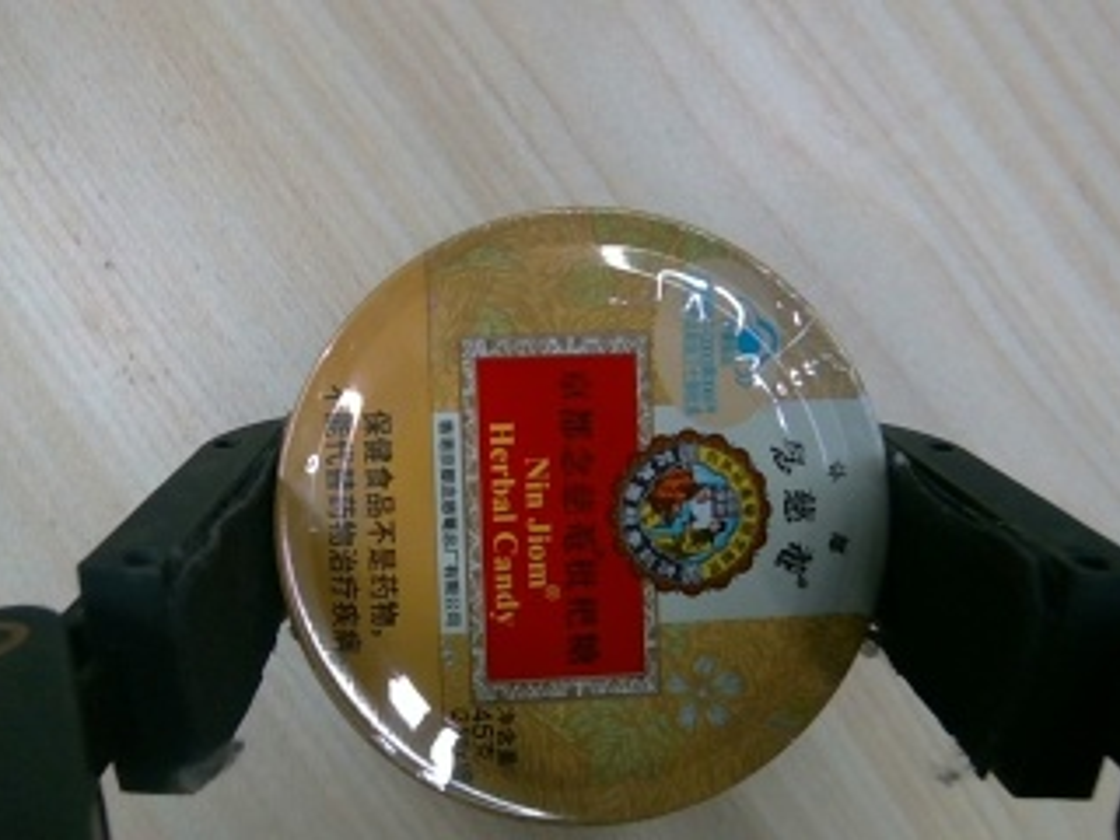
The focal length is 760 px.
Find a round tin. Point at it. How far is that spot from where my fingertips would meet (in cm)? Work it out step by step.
Where the fingertips would meet: pixel (566, 463), depth ≈ 11.2 cm
Round tin: pixel (582, 502), depth ≈ 7.3 cm
Ahead = object depth - fingertip depth = 7.3 - 11.2 = -3.9 cm
Right of the fingertips ≈ -0.2 cm
Down from the fingertips ≈ 0.1 cm
Total distance = √(ahead² + right² + down²) = √((-3.9)² + (-0.2)² + 0.1²) = 3.9 cm
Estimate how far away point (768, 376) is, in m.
0.074
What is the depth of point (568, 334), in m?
0.072
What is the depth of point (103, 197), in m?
0.123
